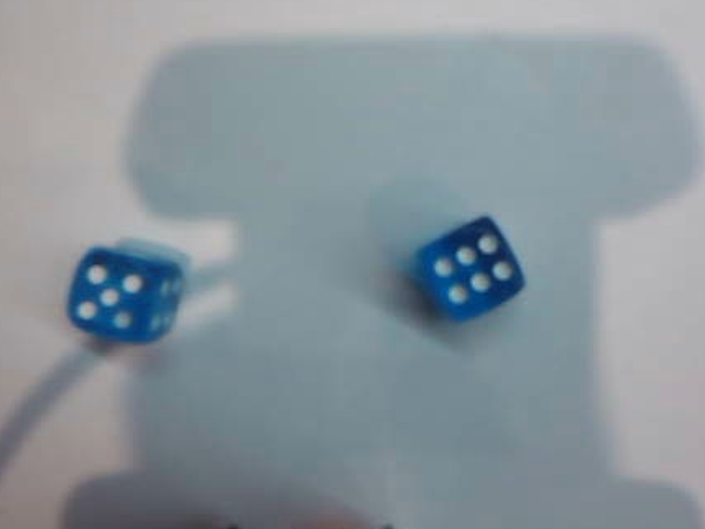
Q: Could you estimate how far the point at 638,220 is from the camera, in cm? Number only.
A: 10.8
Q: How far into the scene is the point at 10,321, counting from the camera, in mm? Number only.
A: 114
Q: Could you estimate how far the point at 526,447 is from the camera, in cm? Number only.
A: 11.0
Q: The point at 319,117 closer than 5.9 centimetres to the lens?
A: Nope
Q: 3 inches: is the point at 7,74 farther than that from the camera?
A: Yep
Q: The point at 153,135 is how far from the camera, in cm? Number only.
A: 11.3
